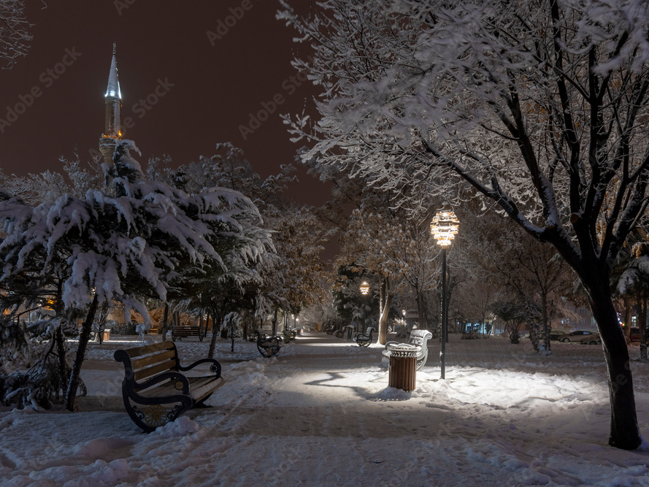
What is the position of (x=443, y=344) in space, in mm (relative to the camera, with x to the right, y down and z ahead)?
(3066, 2594, 11999)

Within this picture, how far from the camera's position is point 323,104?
5781mm

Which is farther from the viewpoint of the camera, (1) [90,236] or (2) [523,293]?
(2) [523,293]

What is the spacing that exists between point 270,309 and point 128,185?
18254 mm

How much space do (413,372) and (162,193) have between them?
5.94 metres

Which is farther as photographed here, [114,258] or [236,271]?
[236,271]

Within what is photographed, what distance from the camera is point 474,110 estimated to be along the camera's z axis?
5058 mm

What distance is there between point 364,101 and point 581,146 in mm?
3928

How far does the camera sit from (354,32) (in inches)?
223

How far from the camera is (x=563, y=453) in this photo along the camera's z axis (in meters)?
5.20

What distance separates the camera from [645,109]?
6369 mm

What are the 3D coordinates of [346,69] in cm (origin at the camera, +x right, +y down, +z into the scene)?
(29, -232, 622)

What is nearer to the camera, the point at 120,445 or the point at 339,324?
the point at 120,445

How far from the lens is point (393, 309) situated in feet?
152

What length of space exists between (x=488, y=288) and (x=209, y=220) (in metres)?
39.7

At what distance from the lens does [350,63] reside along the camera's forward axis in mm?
6274

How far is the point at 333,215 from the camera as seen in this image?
28.9m

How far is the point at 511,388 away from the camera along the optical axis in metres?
9.89

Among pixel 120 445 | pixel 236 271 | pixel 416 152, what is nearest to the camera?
pixel 120 445

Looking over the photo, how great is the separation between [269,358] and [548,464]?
1485 centimetres

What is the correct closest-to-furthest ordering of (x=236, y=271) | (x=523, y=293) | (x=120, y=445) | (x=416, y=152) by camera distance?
1. (x=120, y=445)
2. (x=416, y=152)
3. (x=236, y=271)
4. (x=523, y=293)

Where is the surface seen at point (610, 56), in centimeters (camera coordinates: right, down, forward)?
(316, -206, 515)

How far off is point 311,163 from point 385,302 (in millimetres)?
9754
